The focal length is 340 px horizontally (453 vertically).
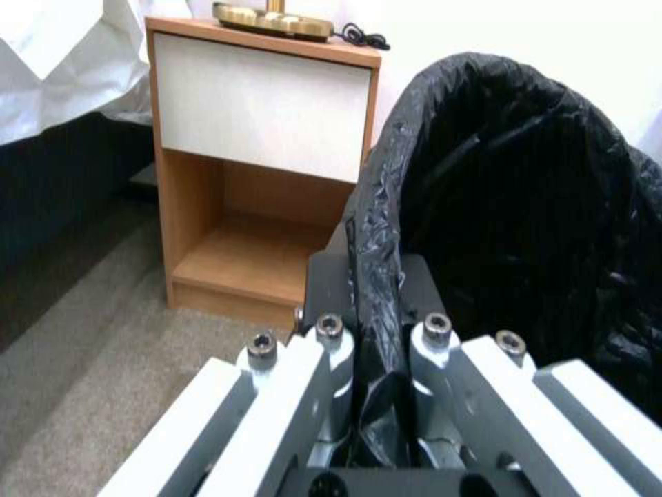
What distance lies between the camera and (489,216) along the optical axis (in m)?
0.205

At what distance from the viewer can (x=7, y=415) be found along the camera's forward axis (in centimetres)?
51.4

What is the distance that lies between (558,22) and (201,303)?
3.326 ft

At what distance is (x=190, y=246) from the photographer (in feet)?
2.550

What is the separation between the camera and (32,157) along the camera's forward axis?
1.547 ft

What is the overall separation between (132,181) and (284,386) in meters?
1.181

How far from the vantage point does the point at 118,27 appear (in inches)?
17.80

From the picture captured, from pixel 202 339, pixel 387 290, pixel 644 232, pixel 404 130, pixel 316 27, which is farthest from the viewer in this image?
pixel 202 339

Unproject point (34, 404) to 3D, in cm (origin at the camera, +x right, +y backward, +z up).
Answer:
(-47.6, -53.2, -19.0)

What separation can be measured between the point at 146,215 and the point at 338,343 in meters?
1.083

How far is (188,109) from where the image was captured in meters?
0.587

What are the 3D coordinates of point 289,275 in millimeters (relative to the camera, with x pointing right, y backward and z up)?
(-95, -773, -47)

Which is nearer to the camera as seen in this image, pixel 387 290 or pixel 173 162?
pixel 387 290

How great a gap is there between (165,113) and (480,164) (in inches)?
22.50

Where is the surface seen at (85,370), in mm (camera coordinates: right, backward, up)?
(-438, -592, -164)

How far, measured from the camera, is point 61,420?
0.520 metres

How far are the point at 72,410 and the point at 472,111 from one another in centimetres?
65.8

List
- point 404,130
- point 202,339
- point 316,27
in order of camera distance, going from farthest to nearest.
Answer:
point 202,339 > point 316,27 > point 404,130

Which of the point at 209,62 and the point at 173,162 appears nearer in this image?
the point at 209,62

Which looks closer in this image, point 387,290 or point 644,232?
point 387,290

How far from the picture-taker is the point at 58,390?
0.556m

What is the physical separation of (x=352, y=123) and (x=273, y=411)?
21.08 inches

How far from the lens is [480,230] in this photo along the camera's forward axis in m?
0.208
